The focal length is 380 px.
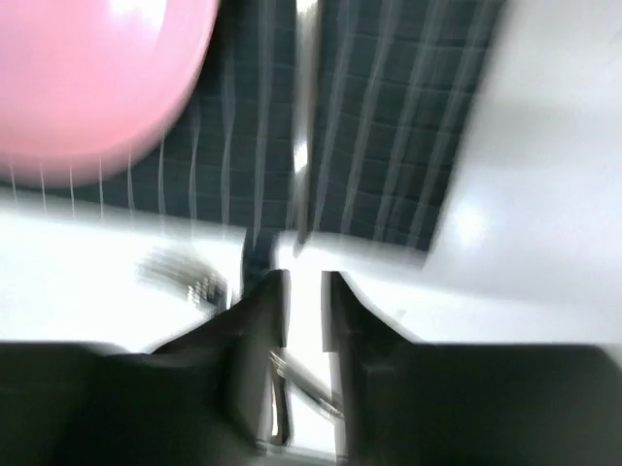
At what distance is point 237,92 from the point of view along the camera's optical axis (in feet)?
0.579

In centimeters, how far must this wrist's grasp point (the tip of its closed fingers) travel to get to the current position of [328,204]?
6.0

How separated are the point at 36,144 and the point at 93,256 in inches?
3.42

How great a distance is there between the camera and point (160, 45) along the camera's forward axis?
6.14 inches

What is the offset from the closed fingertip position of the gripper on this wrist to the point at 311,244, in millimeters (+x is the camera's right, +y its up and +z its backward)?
(1, 11, -66)

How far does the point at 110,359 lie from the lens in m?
0.039

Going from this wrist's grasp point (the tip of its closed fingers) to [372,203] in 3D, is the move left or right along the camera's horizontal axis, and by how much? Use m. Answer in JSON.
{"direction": "right", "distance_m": 0.033}

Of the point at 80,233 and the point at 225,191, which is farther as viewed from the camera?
the point at 80,233

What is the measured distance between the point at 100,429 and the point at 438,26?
0.168 meters

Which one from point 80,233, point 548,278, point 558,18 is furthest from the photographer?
point 80,233

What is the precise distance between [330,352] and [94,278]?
16.4 cm

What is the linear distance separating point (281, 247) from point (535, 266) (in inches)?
5.44

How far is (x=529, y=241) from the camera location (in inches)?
7.69

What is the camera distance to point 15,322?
0.935ft

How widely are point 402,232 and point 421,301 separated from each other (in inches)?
1.93

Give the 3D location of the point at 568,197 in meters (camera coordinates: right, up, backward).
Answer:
(0.119, 0.016, -0.181)

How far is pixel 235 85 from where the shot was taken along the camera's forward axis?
0.175 metres

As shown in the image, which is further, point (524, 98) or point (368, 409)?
point (524, 98)

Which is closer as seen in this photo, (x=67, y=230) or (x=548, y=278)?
(x=548, y=278)

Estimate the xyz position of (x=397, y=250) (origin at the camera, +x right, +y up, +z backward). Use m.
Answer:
(0.043, -0.011, -0.209)

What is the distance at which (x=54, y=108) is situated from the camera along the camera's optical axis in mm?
177

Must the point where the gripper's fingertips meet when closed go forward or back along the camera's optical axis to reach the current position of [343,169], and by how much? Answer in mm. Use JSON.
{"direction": "forward", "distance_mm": 38}

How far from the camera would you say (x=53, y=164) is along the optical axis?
0.590 ft

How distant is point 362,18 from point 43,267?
0.250 metres

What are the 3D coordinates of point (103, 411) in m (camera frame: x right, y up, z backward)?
(-0.022, -0.018, -0.038)

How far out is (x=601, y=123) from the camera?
163 mm

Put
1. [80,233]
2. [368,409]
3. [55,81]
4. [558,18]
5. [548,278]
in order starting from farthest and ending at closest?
[80,233] > [548,278] > [55,81] > [558,18] > [368,409]
